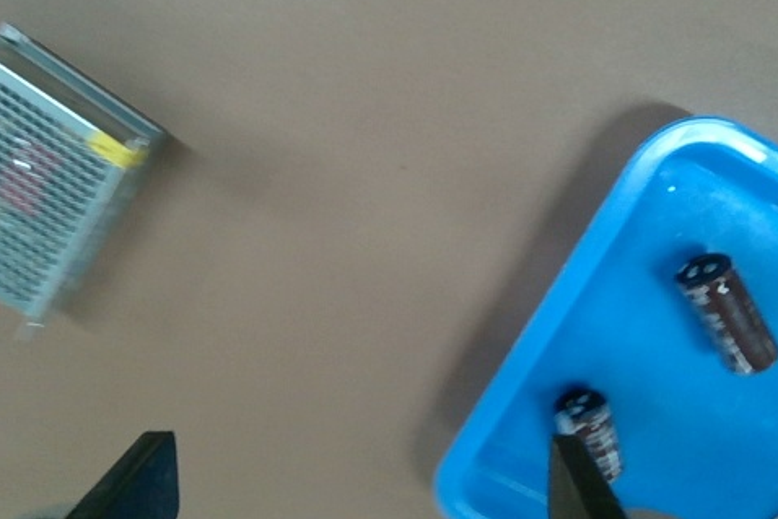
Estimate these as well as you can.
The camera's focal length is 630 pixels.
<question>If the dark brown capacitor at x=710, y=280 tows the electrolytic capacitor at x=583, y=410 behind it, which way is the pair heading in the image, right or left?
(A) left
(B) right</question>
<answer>B</answer>
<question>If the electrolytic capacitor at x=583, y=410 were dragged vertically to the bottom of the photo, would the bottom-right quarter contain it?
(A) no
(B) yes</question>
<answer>B</answer>
